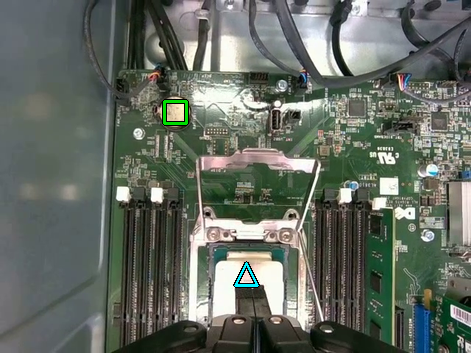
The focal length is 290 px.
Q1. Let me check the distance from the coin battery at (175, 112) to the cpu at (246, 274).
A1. 11.3 cm.

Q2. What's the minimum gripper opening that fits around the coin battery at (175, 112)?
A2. 2.1 cm.

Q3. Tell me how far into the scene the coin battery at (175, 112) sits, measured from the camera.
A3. 18.8 cm.

